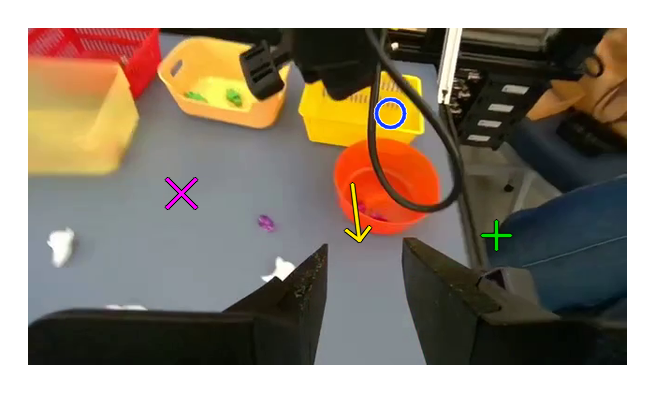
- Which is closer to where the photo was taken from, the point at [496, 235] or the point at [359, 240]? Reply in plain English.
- Between the point at [496, 235] and the point at [359, 240], the lens is nearest to the point at [359, 240].
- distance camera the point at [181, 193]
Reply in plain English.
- From where the picture was taken, the point at [181, 193] is about 350 mm away.
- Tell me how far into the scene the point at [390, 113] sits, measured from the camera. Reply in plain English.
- Seen from the camera, the point at [390, 113] lies at a depth of 453 mm.
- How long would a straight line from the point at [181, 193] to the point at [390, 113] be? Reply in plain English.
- A string stretched from the point at [181, 193] to the point at [390, 113] would measure 308 mm.
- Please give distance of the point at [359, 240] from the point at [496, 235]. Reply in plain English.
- Between the point at [359, 240] and the point at [496, 235], the distance is 422 mm.
